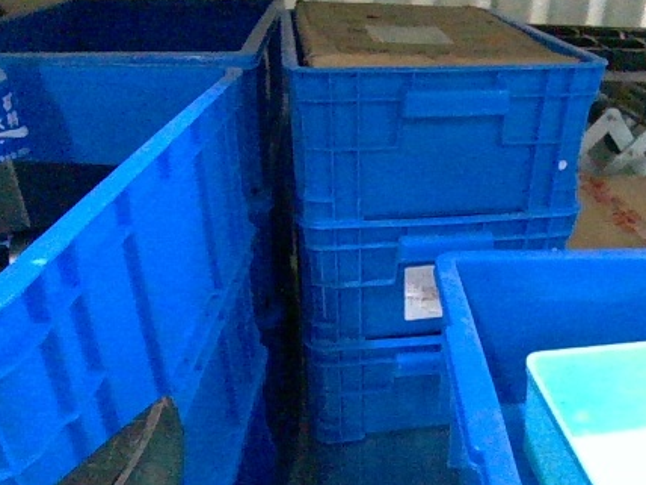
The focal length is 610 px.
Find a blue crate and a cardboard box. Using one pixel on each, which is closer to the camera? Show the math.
Blue crate: at (393, 141), depth ~ 60.8 cm
Cardboard box: at (343, 35), depth ~ 71.3 cm
Compare the depths: 60.8 < 71.3
Answer: blue crate
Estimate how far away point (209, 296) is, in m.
0.501
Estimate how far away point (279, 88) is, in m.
0.730
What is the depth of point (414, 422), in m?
0.801
